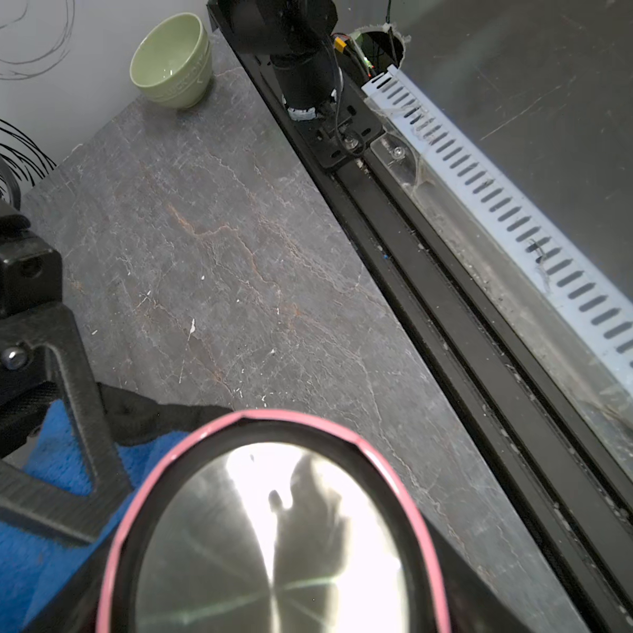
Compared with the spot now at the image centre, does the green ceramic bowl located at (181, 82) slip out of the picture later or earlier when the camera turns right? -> Earlier.
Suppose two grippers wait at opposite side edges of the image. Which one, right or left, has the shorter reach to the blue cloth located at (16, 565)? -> Left.
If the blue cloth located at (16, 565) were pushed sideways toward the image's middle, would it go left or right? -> Right.
